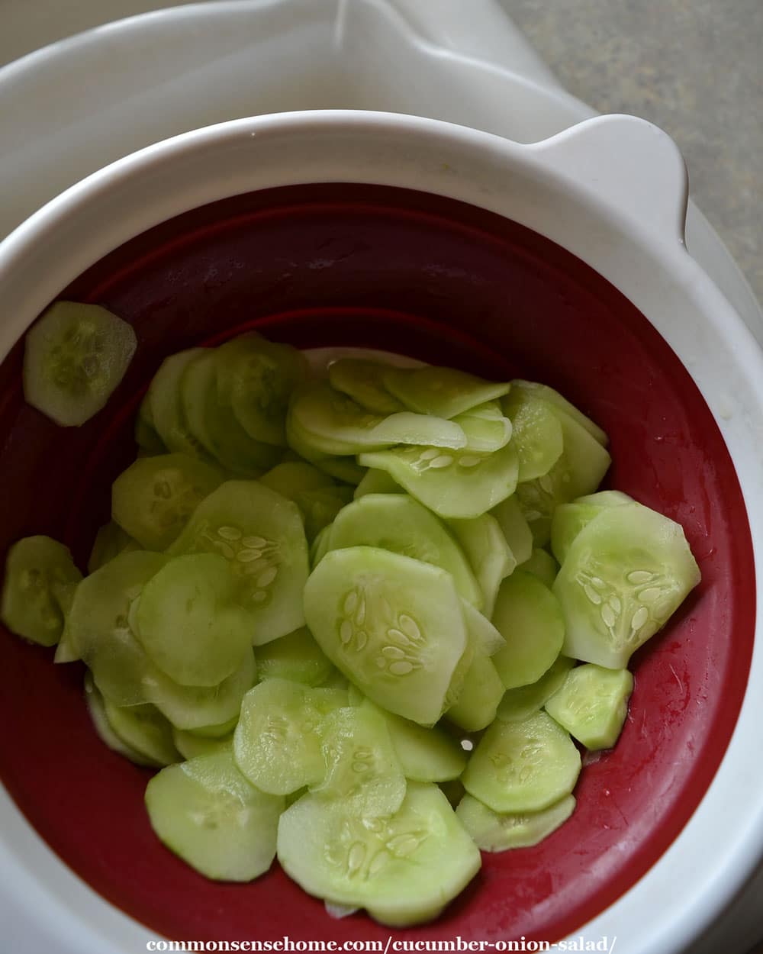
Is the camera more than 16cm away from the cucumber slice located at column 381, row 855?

yes

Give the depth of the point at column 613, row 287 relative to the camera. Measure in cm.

The point at column 613, row 287 is at a depth of 36.6cm.

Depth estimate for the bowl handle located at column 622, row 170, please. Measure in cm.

The bowl handle located at column 622, row 170 appears at a camera distance of 35.0cm.

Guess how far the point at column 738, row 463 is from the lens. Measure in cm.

The distance between the camera and the point at column 738, row 463 comes out to 35.6cm.

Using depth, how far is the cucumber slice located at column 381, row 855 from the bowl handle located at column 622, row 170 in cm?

The distance separating the cucumber slice located at column 381, row 855 and the bowl handle located at column 622, row 170 is roughly 20.3cm.

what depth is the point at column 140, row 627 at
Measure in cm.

In camera coordinates, the point at column 140, row 627 has a depth of 36.8cm.

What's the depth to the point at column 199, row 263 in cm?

The distance between the lens and the point at column 199, row 263 is 37.5cm.

